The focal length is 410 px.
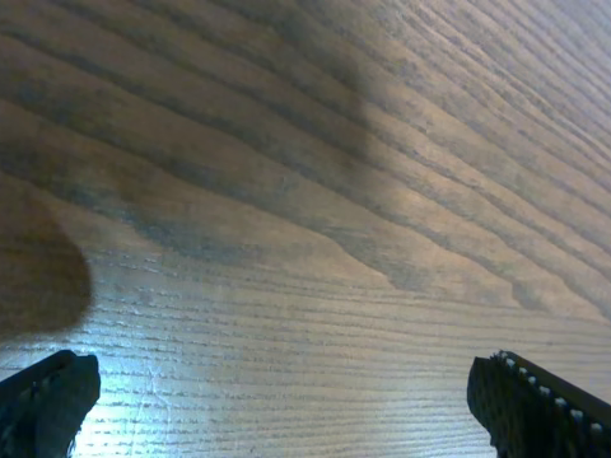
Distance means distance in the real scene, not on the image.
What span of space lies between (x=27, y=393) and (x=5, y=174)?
0.170 feet

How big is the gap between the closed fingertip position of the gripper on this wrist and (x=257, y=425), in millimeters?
59

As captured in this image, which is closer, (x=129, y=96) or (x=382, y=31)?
(x=129, y=96)

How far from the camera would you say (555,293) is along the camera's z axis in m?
0.224

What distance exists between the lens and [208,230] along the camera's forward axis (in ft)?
0.397

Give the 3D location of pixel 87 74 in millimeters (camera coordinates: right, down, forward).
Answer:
(-54, -38, 99)

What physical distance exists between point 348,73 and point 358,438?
14.0cm

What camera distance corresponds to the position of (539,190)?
0.201 m

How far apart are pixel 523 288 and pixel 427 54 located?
0.126 metres

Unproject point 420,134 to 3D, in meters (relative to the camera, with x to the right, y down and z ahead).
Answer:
(0.043, -0.036, 0.157)

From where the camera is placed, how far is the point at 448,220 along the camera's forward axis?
173 millimetres

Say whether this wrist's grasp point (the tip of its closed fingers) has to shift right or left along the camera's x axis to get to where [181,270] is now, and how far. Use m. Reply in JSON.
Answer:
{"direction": "left", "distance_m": 0.031}

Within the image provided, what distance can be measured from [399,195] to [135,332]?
0.102 m

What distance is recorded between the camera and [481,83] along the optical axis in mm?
169

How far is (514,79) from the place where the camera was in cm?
17.9

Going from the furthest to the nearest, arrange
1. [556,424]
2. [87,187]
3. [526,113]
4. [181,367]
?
[526,113], [181,367], [87,187], [556,424]

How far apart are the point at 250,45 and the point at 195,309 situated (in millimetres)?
79

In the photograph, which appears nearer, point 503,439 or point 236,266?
point 503,439

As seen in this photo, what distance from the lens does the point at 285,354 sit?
143mm

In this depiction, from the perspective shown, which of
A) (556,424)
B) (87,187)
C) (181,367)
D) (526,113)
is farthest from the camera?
(526,113)

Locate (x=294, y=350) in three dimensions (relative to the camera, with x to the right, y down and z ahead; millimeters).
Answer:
(-4, 43, 144)

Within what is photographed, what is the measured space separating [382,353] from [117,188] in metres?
0.116

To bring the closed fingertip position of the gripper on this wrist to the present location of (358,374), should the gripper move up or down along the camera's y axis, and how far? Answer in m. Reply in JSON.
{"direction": "down", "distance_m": 0.023}

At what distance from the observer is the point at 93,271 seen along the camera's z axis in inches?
4.21

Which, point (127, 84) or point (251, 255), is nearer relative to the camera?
point (127, 84)

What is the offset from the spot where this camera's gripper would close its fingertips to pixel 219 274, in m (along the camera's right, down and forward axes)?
(-0.021, -0.020, 0.030)

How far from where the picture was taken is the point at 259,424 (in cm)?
14.2
